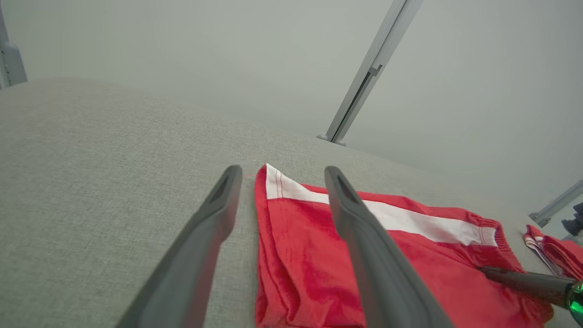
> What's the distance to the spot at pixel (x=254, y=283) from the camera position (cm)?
Somewhere near 17.7cm.
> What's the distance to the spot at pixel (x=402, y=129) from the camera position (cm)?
Somewhere near 75.5cm.
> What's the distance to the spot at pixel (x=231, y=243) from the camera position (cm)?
Somewhere near 19.6cm.
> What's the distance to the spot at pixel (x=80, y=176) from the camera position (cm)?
Somewhere near 20.0cm.
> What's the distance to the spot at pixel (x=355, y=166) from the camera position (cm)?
Somewhere near 38.5cm.
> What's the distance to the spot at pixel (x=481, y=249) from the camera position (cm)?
Somewhere near 27.0cm.
